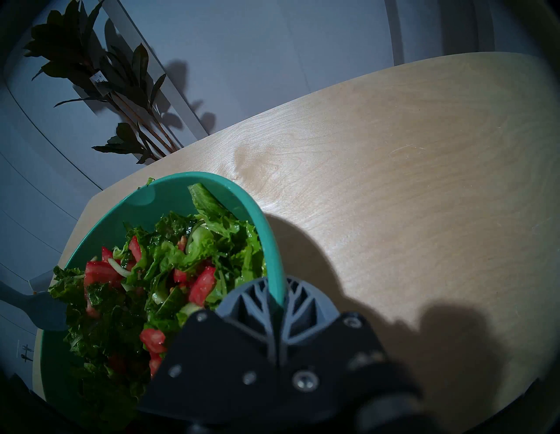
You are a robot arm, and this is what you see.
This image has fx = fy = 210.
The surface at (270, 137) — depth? roughly 0.307 m
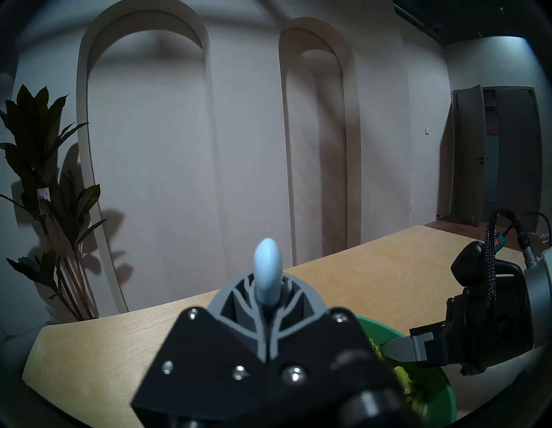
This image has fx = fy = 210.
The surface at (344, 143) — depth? roughly 2.035 m
